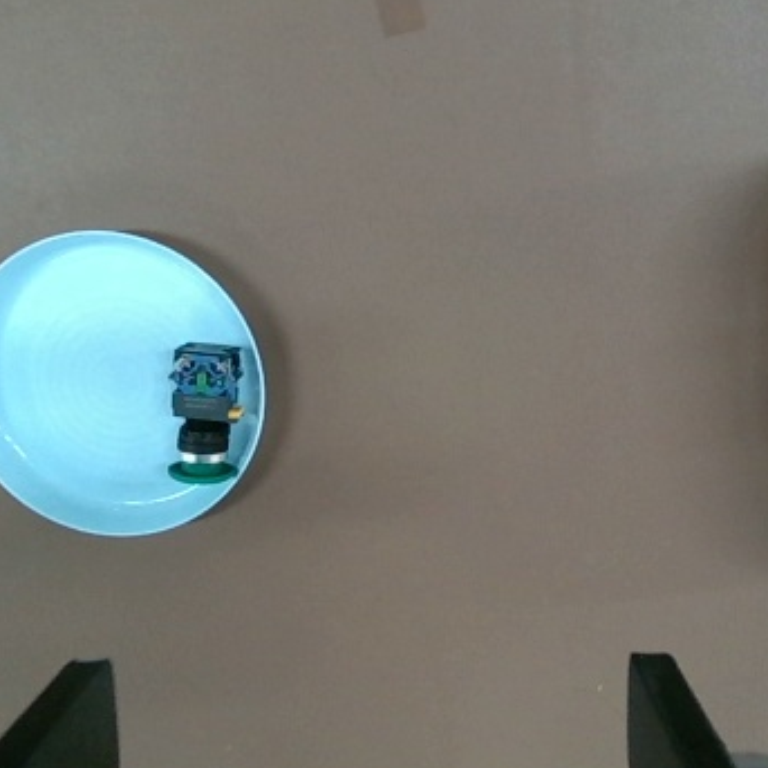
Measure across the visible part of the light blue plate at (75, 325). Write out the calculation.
Real size ≈ 18.5 cm
Opposite edges: (109, 231), (109, 534)
Apparent size = 534 − 231 = 303 px
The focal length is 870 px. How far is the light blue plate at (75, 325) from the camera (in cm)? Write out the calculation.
Distance = focal length × real size / apparent size = 870 × 18.5 / 303 = 53.1 cm
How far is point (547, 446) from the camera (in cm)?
52.5
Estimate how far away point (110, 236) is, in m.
0.484
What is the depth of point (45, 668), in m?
0.570
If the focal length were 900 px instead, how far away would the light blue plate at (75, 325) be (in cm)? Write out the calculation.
Distance = focal length × real size / apparent size = 900 × 18.5 / 303 = 55.0 cm
